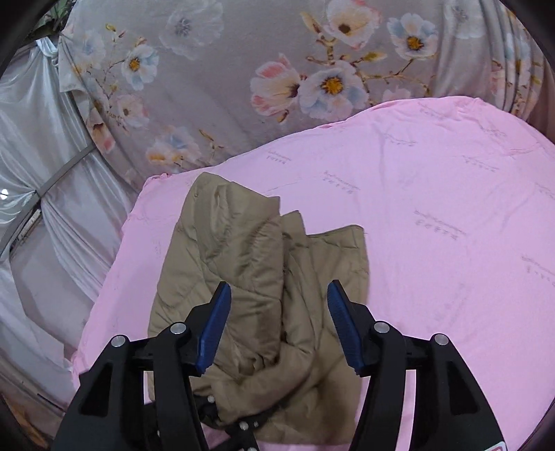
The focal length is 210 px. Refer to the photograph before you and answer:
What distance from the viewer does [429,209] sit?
0.987 feet

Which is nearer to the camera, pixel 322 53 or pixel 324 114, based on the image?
pixel 322 53

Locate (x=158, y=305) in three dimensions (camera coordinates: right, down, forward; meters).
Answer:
(-0.147, 0.089, 0.222)

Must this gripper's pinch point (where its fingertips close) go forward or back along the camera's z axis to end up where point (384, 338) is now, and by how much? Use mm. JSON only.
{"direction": "back", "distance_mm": 64}

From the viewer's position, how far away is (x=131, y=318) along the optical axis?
0.428 meters

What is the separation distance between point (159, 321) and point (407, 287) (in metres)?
0.316

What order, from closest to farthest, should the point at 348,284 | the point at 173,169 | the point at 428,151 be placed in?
1. the point at 348,284
2. the point at 428,151
3. the point at 173,169

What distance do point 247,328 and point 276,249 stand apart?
0.069 metres

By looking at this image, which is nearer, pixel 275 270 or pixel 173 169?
pixel 275 270

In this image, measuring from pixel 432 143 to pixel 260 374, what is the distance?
581mm

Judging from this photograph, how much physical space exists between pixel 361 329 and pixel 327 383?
0.459ft

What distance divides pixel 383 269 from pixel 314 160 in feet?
1.160

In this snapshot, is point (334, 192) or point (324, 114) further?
point (324, 114)

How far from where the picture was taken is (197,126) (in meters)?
0.664

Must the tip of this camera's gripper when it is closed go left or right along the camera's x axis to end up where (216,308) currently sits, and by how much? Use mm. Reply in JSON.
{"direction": "left", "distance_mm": 29}

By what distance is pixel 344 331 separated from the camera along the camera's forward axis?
8.4 cm

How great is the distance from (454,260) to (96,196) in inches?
42.45

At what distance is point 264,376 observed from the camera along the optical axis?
0.149 meters

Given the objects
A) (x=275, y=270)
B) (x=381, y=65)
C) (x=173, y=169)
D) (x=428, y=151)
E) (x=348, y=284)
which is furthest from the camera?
(x=173, y=169)

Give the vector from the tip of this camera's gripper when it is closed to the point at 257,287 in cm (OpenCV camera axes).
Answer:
(-1.8, 0.6, 3.4)

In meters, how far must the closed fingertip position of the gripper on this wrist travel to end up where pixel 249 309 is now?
0.047

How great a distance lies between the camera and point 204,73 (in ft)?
1.630

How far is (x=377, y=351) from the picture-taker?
64 millimetres

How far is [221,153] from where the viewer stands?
77.3 centimetres

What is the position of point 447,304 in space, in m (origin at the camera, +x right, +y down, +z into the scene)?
(0.213, 0.090, 0.197)

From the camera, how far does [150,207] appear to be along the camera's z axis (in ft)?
2.362

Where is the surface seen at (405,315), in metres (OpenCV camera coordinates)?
(0.157, 0.102, 0.219)
